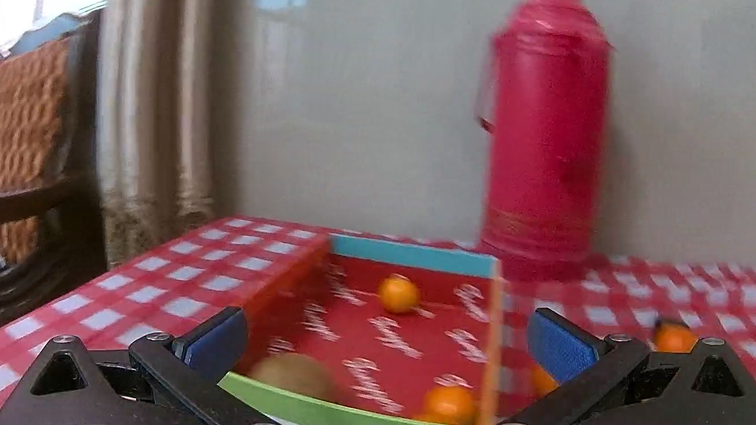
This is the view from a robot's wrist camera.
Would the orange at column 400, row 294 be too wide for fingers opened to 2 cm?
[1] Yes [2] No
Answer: [1]
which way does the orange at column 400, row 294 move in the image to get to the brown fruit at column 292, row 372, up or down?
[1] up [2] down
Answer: [2]
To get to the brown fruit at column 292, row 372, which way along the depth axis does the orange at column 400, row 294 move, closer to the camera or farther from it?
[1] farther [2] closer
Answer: [2]
